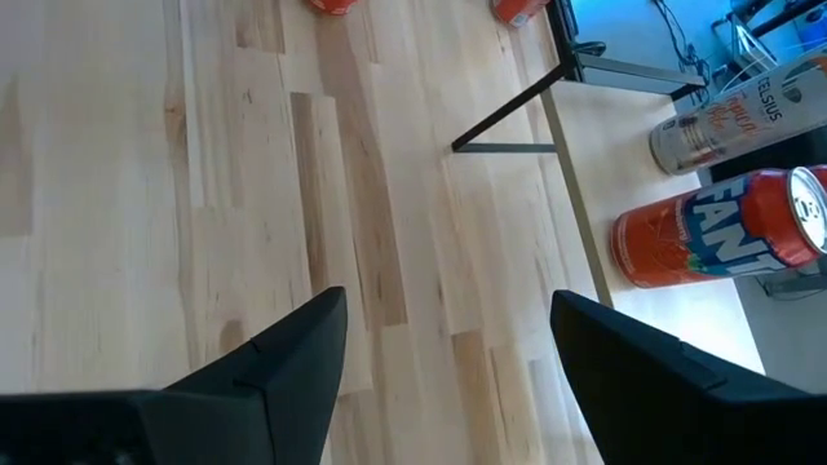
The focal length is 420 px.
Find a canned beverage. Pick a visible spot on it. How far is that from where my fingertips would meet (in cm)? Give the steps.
Where the fingertips would meet: at (461, 303), depth ≈ 10.9 cm
Canned beverage: at (742, 226), depth ≈ 25.1 cm
Ahead = object depth - fingertip depth = 25.1 - 10.9 = 14.2 cm
Right of the fingertips ≈ 18.4 cm
Down from the fingertips ≈ -2.2 cm
Straight-line distance = √(ahead² + right² + down²) = √(14.2² + 18.4² + (-2.2)²) = 23.3 cm
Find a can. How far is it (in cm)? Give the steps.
Pixel: (773, 109)
Edge pixels: (733, 87), (761, 147)
Span in the image = √((761 - 733)² + (147 - 87)²) = 66 px
Actual span ≈ 5.5 cm
Depth = focal length × actual span / span in the image = 420 × 5.5 / 66 = 35.0 cm
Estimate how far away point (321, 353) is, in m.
0.081
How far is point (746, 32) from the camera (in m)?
3.031
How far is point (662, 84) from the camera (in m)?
0.449
